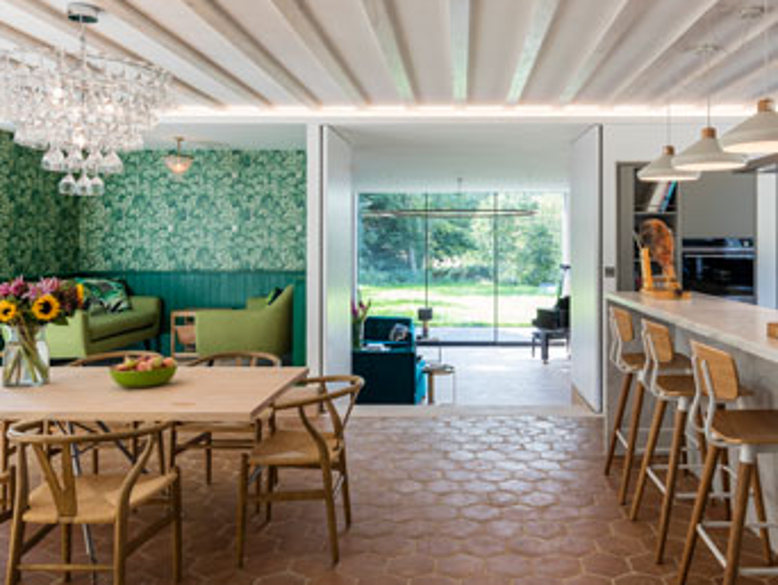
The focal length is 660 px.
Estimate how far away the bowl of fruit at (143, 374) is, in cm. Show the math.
Edge pixels: (111, 375), (177, 368)
Actual size ≈ 30.3 cm
Size in pixels = sqrt((177 - 111)^2 + (375 - 368)^2) = 66 px
Distance = focal length * actual size / size in pixels = 660 * 30.3 / 66 = 303.0 cm
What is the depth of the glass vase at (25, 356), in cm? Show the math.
Edge pixels: (25, 325), (25, 387)
Actual size ≈ 28.2 cm
Size in pixels = 387 - 325 = 62 px
Distance = focal length * actual size / size in pixels = 660 * 28.2 / 62 = 300.2 cm
